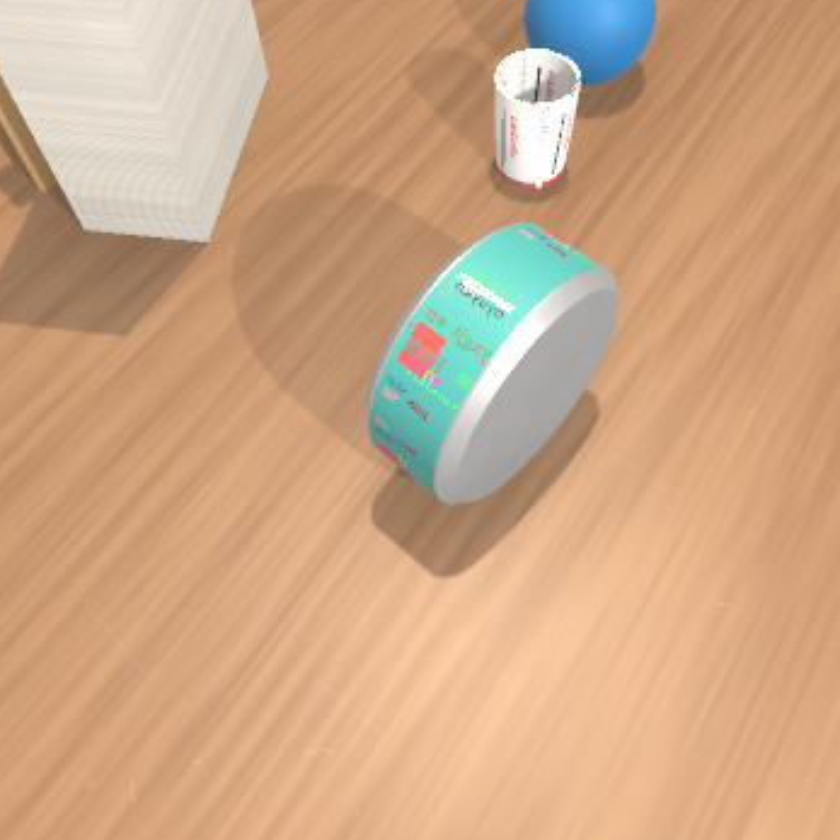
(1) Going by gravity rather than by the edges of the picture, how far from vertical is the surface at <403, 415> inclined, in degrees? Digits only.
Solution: 25
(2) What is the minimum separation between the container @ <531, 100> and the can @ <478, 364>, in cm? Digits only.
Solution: 7.4
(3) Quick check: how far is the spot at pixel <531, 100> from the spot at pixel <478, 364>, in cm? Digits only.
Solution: 18.0
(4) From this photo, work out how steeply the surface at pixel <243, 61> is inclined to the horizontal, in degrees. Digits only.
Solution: 90
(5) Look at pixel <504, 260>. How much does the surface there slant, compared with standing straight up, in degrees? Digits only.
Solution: 82
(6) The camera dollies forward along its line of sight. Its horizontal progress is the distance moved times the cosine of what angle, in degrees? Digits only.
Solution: 60
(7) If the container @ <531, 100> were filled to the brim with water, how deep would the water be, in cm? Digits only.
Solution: 3.8
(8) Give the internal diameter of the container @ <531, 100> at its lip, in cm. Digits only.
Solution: 2.9
